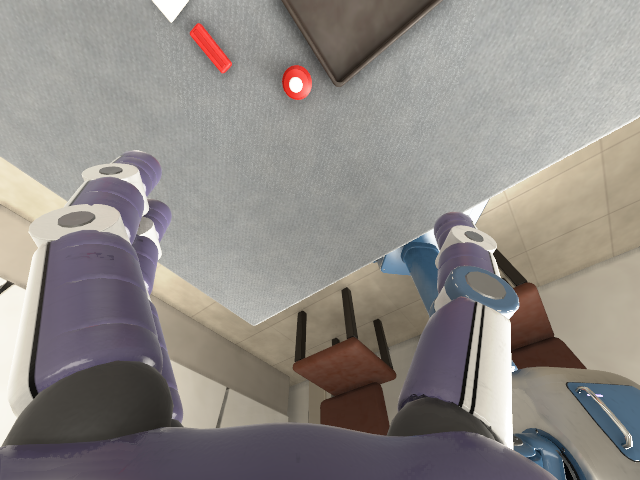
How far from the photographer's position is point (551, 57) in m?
0.436

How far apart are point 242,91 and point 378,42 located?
24.4 cm

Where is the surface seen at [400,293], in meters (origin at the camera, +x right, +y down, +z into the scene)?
(0.578, 0.384, 1.842)

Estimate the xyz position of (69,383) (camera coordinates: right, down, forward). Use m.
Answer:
(-0.035, 0.020, 0.036)

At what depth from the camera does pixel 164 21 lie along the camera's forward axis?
1.320ft

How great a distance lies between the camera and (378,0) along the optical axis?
0.389 meters

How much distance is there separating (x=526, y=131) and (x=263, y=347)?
2.235 meters

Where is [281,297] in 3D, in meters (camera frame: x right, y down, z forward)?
(-0.116, 0.173, 0.771)

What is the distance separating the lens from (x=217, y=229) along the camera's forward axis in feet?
2.059

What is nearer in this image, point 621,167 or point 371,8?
point 371,8

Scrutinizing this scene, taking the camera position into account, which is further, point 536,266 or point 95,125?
point 536,266

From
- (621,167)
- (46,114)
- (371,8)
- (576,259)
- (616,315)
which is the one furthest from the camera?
(576,259)

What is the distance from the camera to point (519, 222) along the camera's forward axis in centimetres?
150.6

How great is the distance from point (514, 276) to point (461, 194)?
1005 millimetres

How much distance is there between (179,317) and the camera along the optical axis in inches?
74.15

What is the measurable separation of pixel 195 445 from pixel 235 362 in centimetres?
235.8

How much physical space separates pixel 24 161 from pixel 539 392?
1114mm

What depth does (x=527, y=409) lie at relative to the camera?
0.485 m

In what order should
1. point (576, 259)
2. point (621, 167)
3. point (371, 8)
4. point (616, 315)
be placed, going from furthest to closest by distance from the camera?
point (576, 259) → point (616, 315) → point (621, 167) → point (371, 8)

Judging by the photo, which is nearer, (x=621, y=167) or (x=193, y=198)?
(x=193, y=198)

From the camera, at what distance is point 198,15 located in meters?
0.399

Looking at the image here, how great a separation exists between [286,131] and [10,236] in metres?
1.790

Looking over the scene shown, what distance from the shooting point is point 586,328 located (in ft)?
4.998
